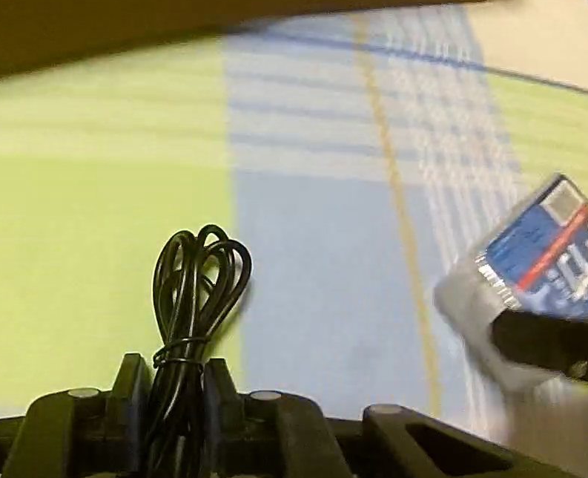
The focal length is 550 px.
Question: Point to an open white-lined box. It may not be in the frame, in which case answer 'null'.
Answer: null

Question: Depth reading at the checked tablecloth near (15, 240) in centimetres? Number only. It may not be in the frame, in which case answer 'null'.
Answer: 17.2

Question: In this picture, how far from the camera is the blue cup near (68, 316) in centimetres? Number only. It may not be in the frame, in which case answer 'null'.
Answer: null

